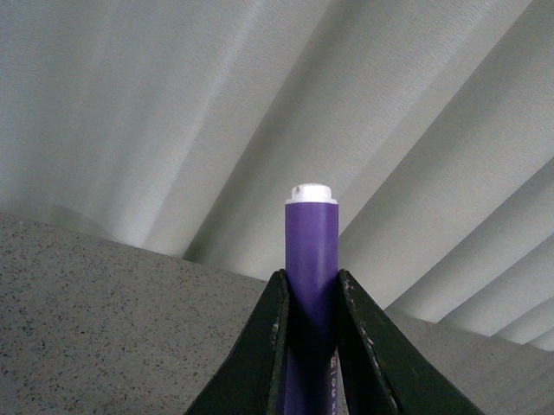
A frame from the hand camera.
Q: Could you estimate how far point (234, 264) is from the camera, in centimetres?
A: 41.4 centimeters.
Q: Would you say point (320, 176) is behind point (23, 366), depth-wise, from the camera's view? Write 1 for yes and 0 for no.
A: 1
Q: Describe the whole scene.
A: A black gripper holds a purple, pen-like cylinder with a white end upright in the lower middle of the view. Behind it is a grey speckled surface, and beyond that a pale, rippled backdrop that looks like a curtain.
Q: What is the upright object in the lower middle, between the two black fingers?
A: A purple pen or marker
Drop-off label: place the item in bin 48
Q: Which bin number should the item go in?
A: The item should go in bin 48.
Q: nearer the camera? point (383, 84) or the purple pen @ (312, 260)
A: The purple pen @ (312, 260).
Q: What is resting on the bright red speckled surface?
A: The speckled surface is grey, not red.
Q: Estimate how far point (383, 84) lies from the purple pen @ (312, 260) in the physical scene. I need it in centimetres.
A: 25.5 centimeters.
